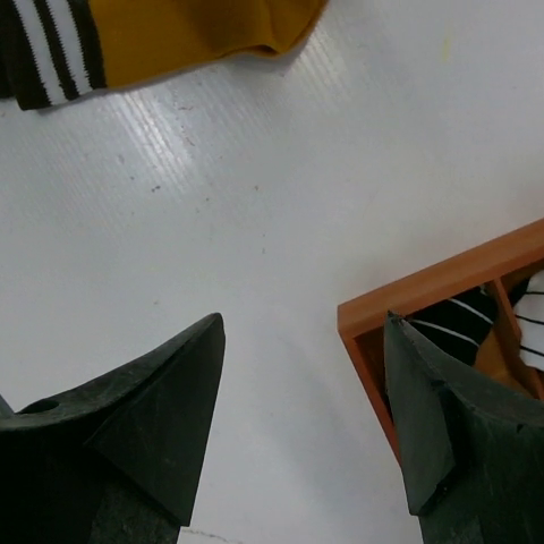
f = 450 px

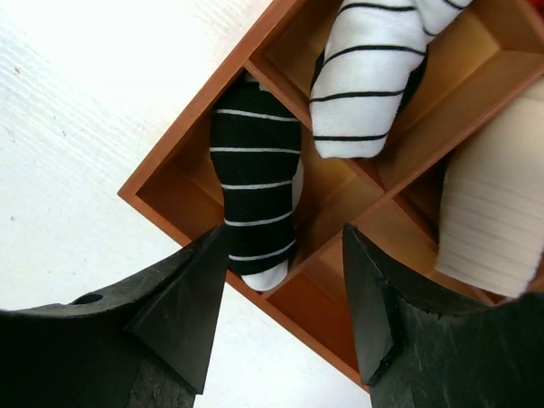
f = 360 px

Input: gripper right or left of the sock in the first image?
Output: Right
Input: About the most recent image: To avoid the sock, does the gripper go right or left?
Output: Left
